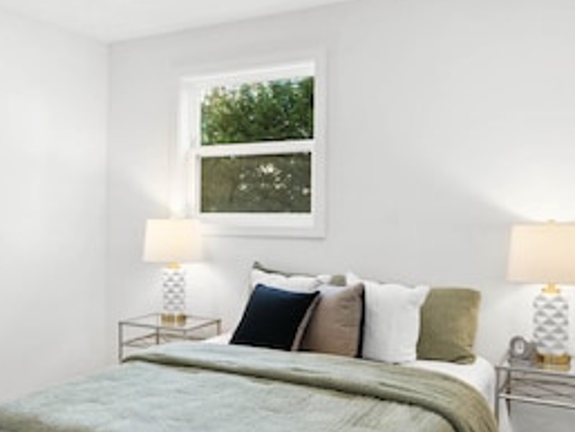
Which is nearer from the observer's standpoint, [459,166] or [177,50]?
[459,166]

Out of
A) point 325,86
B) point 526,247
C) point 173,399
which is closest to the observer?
point 173,399

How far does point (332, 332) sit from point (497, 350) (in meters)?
0.88

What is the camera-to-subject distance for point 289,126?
4149mm

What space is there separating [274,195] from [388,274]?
2.82 ft

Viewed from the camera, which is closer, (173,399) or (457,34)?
(173,399)

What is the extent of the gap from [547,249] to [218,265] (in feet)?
6.24

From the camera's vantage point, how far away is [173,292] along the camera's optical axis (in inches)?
166

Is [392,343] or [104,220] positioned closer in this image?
[392,343]

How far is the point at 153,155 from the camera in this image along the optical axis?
4.42m

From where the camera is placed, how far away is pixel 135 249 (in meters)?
4.48

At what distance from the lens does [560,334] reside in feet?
10.7

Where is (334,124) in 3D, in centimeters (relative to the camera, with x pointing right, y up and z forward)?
(24, 52, 391)

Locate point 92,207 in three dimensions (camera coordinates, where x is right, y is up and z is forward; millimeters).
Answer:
(-1324, 61, 4445)

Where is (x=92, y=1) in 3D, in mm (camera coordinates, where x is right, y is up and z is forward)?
(-1095, 1200, 3672)

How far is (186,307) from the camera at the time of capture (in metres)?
4.30

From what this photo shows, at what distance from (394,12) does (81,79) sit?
6.57ft

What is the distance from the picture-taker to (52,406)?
7.30 ft

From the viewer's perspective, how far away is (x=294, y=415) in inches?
90.1

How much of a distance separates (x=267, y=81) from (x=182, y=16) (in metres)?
0.65

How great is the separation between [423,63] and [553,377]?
1648mm

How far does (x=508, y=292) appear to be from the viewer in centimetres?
352

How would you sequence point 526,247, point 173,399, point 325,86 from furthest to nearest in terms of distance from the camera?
point 325,86 > point 526,247 > point 173,399
